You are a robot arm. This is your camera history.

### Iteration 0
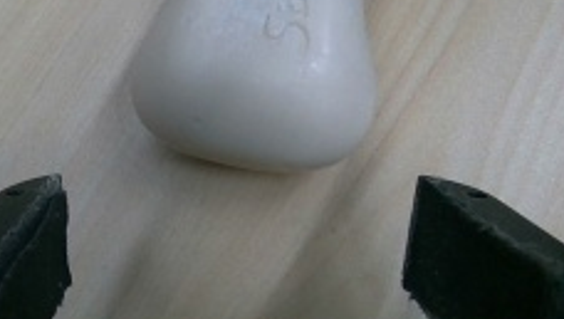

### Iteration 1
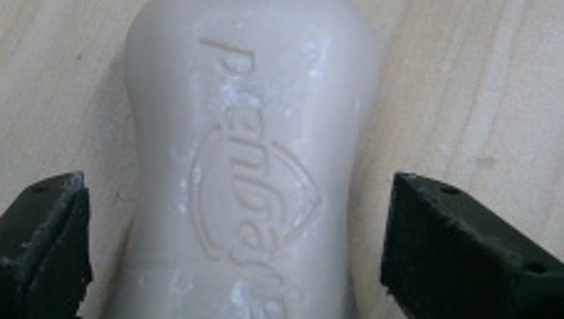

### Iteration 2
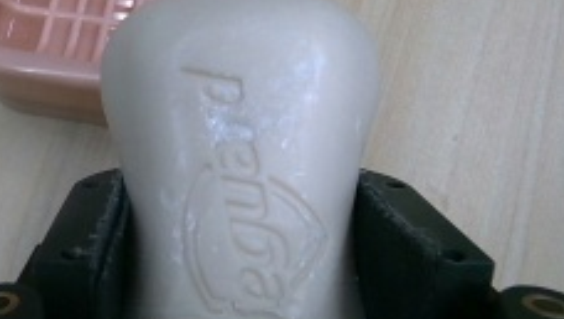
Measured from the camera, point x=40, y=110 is 15.9 cm away.
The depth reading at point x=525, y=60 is 18.9 cm.
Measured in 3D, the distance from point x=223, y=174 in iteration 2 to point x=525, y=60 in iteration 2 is 14.7 cm.
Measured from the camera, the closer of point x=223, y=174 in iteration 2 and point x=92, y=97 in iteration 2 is point x=223, y=174 in iteration 2.
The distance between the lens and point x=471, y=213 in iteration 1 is 8.5 cm.
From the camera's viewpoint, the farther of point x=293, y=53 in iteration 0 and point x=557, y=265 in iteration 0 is point x=293, y=53 in iteration 0.
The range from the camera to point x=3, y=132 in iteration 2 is 16.2 cm.
